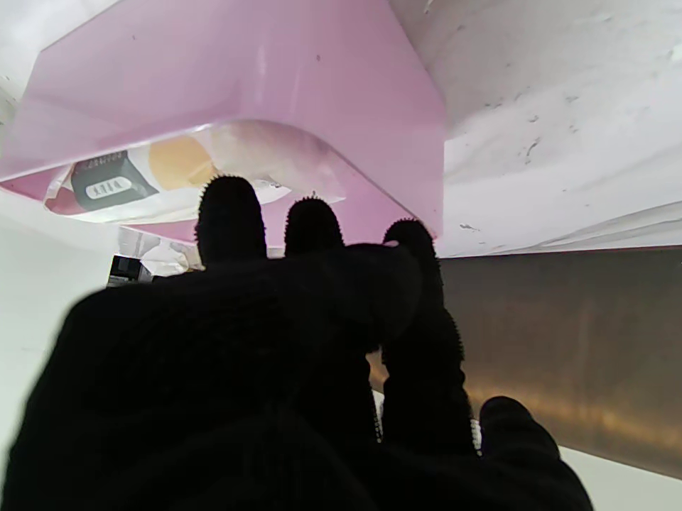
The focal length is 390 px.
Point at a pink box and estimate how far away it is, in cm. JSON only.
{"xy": [172, 66], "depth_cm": 10.6}
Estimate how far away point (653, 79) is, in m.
0.14
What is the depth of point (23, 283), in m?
0.94
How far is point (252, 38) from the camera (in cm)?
9.3
